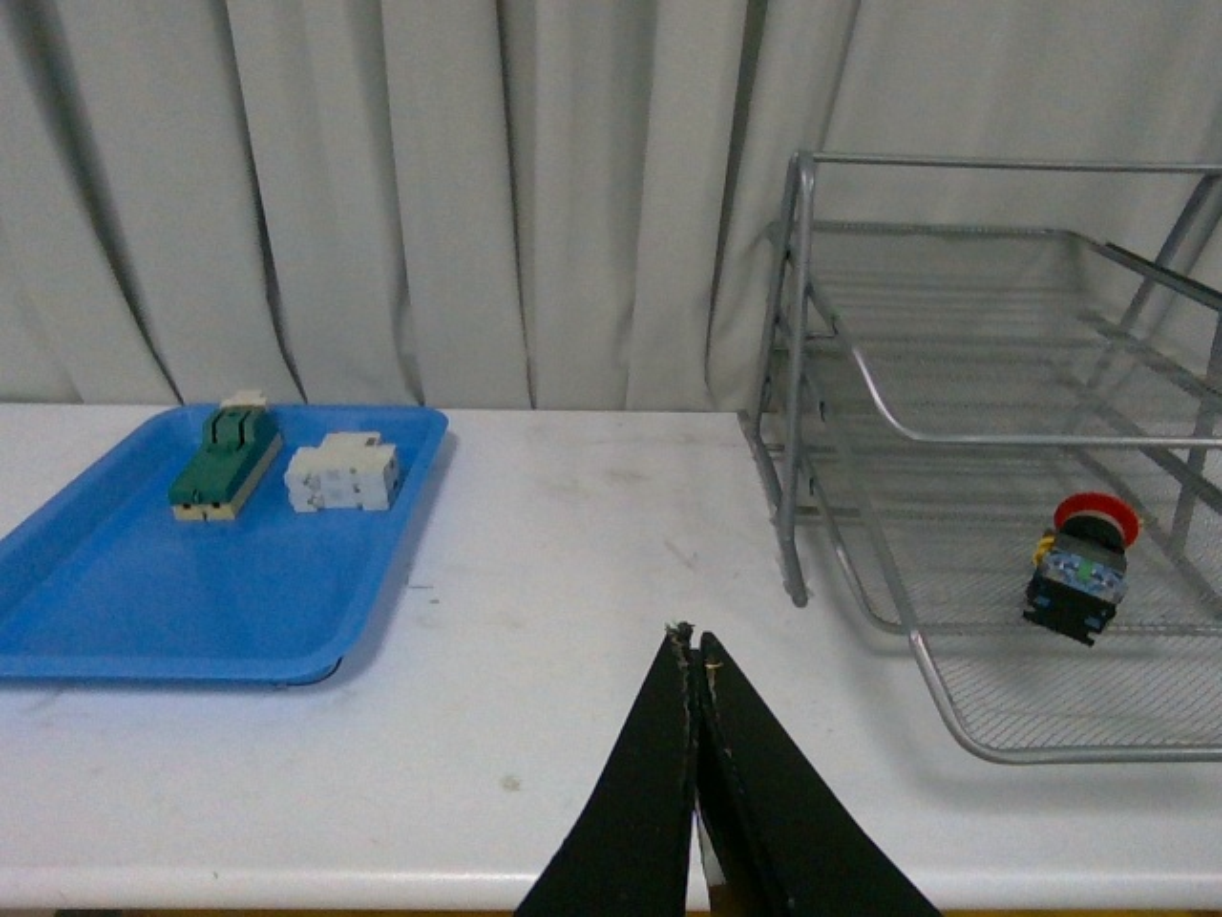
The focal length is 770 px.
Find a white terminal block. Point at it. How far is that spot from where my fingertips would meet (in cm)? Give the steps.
Where the fingertips would meet: pixel (677, 630), depth ≈ 10.2 cm
White terminal block: pixel (340, 474), depth ≈ 59.3 cm
Ahead = object depth - fingertip depth = 59.3 - 10.2 = 49.1 cm
Right of the fingertips ≈ -21.9 cm
Down from the fingertips ≈ -1.8 cm
Straight-line distance = sqrt(ahead^2 + right^2 + down^2) = sqrt(49.1^2 + (-21.9)^2 + (-1.8)^2) = 53.8 cm
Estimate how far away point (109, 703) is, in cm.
43.0
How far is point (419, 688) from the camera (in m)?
0.45
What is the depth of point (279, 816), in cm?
37.0
